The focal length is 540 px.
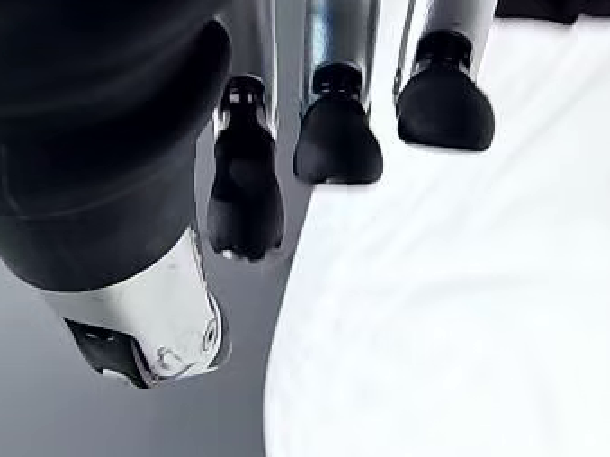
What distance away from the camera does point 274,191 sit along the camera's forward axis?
135 mm

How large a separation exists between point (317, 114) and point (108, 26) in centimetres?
8.8

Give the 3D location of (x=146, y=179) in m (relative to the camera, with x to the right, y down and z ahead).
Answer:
(-0.020, -0.006, 0.067)

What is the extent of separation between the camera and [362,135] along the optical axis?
133 millimetres

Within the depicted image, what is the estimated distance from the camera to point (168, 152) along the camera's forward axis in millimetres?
66

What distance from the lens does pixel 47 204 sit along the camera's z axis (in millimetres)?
60

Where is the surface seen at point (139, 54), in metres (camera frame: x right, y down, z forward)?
(-0.018, -0.019, 0.057)

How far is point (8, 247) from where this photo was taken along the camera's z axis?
7.0cm

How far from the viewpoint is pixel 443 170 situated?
1.378 feet

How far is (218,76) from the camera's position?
0.07 meters

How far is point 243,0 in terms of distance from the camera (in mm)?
134

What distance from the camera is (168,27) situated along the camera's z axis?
2.24 inches

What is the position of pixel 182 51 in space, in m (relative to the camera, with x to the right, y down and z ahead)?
(-0.015, -0.021, 0.063)
